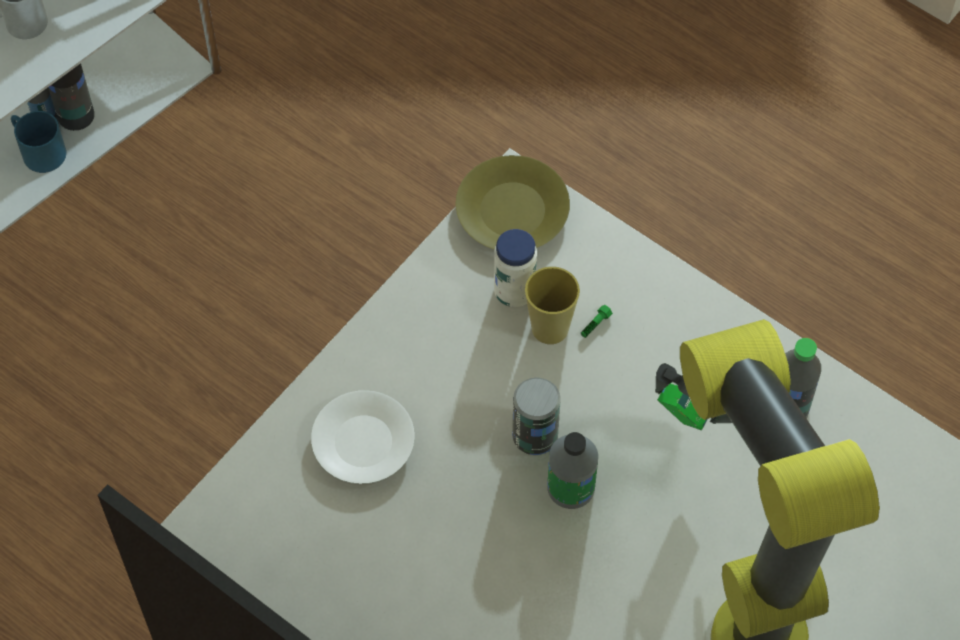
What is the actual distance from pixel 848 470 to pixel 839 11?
91.53 inches

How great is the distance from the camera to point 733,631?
2873mm

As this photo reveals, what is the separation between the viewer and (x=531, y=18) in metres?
4.531

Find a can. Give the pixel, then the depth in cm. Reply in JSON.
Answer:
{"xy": [535, 416], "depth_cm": 294.4}

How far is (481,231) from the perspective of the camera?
321.8cm

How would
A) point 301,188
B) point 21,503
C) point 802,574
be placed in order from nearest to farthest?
point 802,574, point 21,503, point 301,188

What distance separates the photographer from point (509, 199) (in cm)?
325.4

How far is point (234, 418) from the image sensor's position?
13.355 ft

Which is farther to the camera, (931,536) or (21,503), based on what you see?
(21,503)

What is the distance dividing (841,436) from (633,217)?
51.14 inches

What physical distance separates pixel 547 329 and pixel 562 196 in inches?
10.05

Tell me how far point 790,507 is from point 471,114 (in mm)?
2160

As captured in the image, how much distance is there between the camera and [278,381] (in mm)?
4109

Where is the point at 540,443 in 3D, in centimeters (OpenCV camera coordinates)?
(8.6, 17.5, 301.2)

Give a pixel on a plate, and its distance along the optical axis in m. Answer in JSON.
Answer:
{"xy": [512, 200], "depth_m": 3.253}

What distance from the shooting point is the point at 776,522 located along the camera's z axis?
2.434m

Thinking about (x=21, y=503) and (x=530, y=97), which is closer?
(x=21, y=503)

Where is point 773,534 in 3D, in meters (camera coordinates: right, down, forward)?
(0.348, 0.254, 2.526)

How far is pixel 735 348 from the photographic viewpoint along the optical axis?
2597mm
